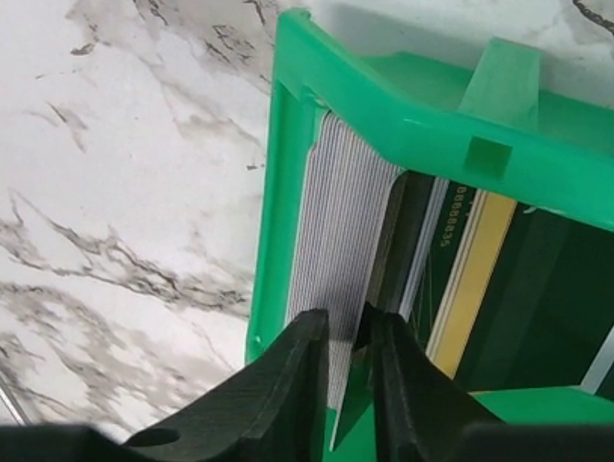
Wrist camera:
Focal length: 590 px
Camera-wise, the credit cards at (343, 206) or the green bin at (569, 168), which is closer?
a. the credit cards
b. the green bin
b.
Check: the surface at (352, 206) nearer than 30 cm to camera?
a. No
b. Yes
b.
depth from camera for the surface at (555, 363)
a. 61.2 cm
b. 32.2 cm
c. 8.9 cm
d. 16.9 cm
d.
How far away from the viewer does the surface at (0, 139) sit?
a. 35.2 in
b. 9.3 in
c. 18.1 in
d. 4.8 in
b.
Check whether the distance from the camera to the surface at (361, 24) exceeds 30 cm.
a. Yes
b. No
b.
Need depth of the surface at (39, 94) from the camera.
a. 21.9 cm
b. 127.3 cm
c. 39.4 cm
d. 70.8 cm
a.
